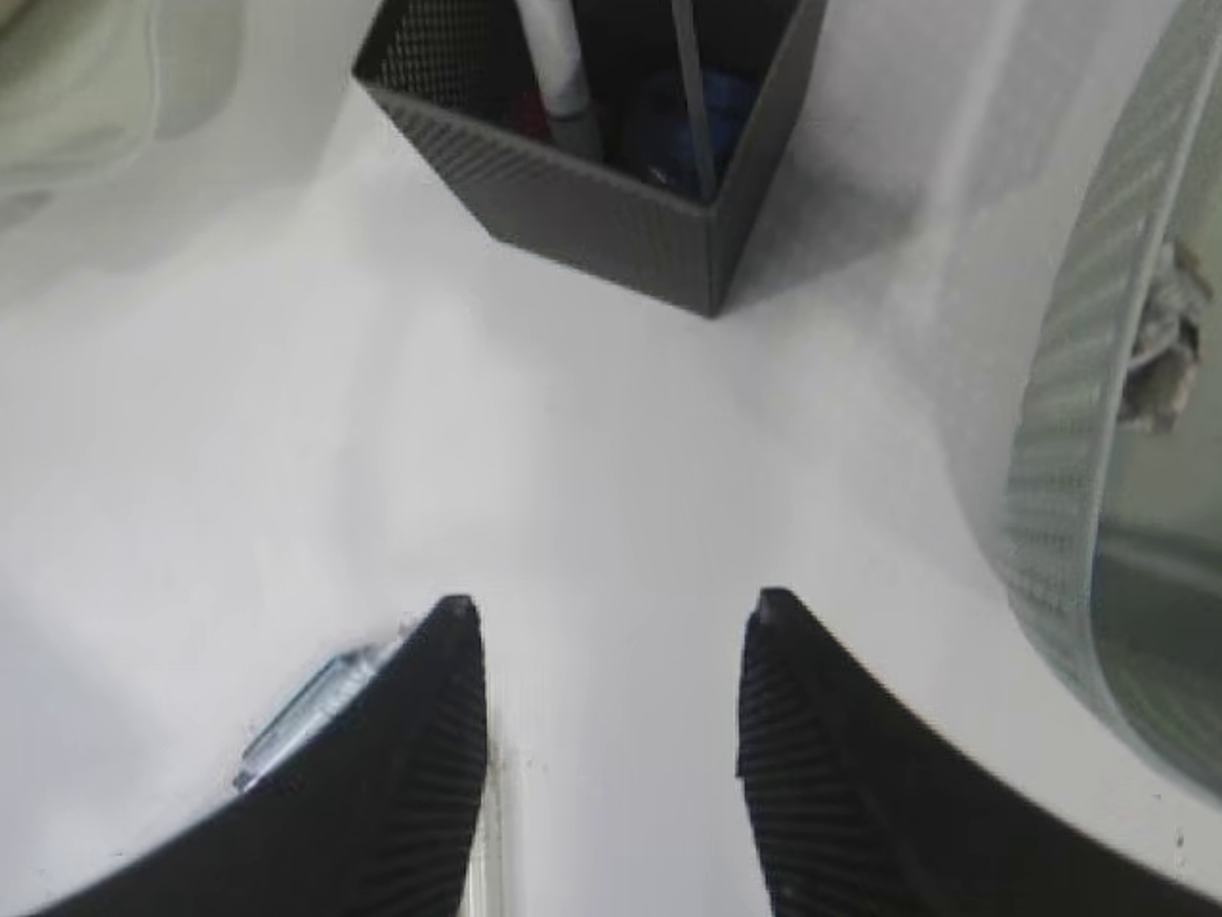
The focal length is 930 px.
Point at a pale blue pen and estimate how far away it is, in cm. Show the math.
Pixel: (316, 703)
Edges: (232, 787), (375, 644)
Apparent size = sqrt((375 - 232)^2 + (787 - 644)^2) = 202 px
Real size: about 5.4 cm
Distance from the camera = focal length * real size / apparent size = 930 * 5.4 / 202 = 24.9 cm
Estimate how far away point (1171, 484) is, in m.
0.25
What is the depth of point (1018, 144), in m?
0.26
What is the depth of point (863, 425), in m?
0.26
